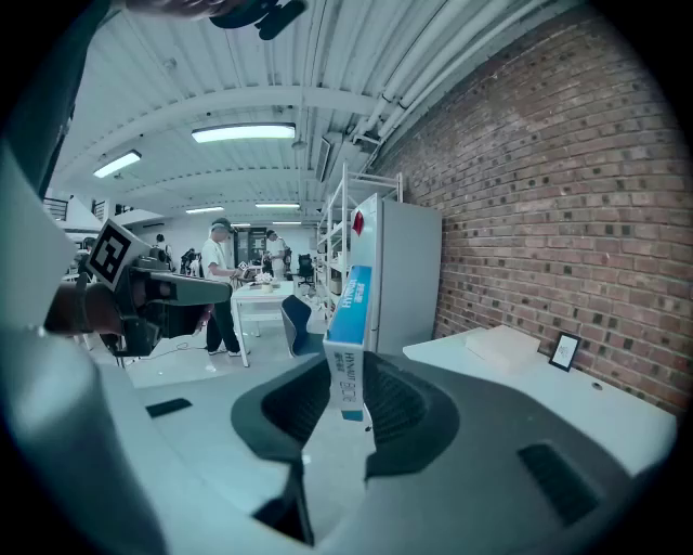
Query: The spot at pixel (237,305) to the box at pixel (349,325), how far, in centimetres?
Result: About 161.8 cm.
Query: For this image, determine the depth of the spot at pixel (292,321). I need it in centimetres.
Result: About 117.8 cm.
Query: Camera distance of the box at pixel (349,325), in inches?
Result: About 3.8 in.
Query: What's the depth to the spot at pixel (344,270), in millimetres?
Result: About 1440 mm.
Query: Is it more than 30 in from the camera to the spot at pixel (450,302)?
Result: Yes.
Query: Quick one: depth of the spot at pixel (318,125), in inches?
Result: About 65.2 in.
